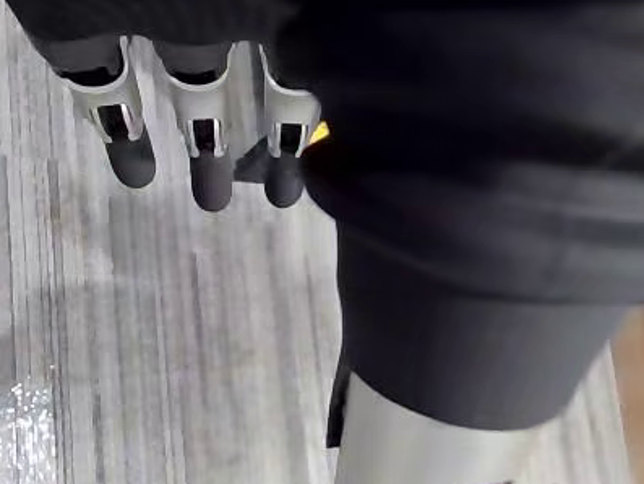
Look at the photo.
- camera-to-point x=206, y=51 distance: 0.125 metres
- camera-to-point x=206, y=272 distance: 0.659 metres
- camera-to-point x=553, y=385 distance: 0.074 metres
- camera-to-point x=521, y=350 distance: 0.068 metres
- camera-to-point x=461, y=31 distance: 0.051 metres
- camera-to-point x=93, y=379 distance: 0.560 metres
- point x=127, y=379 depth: 0.577 metres
